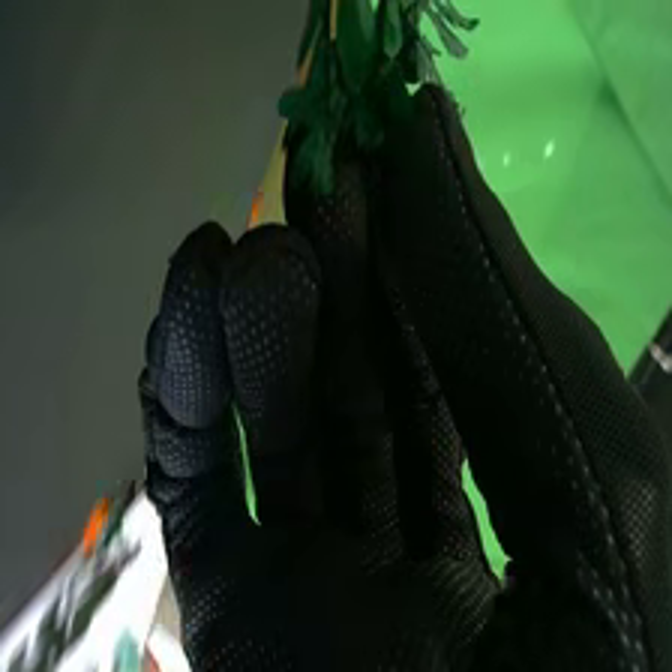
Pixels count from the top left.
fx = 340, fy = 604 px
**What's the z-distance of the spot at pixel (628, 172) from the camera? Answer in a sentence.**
The range from the camera to the spot at pixel (628, 172) is 103.6 centimetres.

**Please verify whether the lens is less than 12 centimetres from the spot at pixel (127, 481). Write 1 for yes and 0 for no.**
0

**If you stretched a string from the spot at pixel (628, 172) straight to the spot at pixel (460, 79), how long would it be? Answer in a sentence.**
The distance from the spot at pixel (628, 172) to the spot at pixel (460, 79) is 54.4 centimetres.

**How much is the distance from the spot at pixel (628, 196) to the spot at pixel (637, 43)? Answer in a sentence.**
The distance of the spot at pixel (628, 196) from the spot at pixel (637, 43) is about 25.0 centimetres.

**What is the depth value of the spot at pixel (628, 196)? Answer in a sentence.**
The distance from the camera to the spot at pixel (628, 196) is 104.0 centimetres.

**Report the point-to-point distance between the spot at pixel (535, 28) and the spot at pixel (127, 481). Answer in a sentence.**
Measured point to point, the spot at pixel (535, 28) and the spot at pixel (127, 481) are 122.3 centimetres apart.

